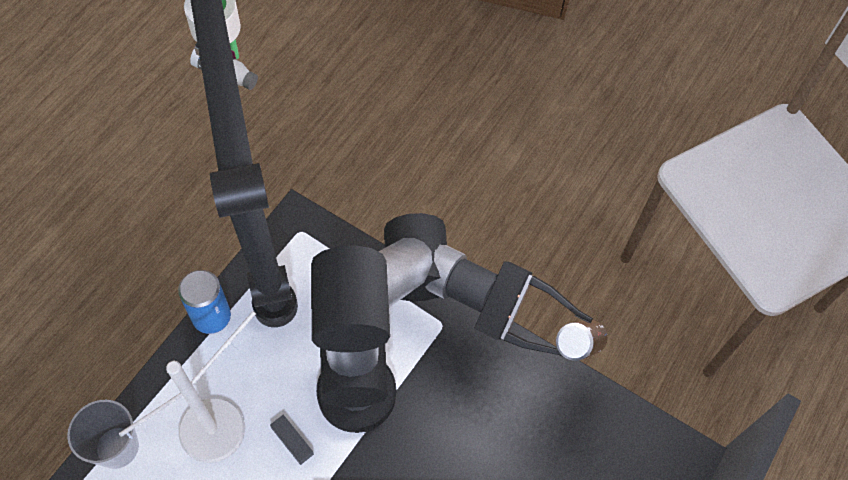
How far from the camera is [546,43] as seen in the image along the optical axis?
2.99 meters

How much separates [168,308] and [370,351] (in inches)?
54.18

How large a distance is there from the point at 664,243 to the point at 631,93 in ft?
1.69

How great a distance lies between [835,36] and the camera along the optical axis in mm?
2080

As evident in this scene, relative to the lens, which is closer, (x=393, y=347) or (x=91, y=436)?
(x=91, y=436)

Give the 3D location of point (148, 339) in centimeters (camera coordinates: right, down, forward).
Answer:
(-72.5, 26.2, 250.7)

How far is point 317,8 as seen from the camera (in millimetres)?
3030

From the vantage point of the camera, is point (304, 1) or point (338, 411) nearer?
point (338, 411)

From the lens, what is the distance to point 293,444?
4.955ft

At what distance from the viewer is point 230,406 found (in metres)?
1.54

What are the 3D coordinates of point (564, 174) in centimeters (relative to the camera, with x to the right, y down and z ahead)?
(40.9, -19.1, 277.2)

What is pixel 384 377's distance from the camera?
1.41 m

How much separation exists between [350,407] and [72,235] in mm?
1492

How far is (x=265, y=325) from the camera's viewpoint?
1.62 metres

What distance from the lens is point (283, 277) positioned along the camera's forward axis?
153.4 centimetres

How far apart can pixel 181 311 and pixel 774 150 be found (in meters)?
1.56

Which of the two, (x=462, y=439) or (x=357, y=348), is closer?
(x=357, y=348)

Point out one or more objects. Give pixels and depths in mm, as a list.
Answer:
- block [291,439]: 1514 mm
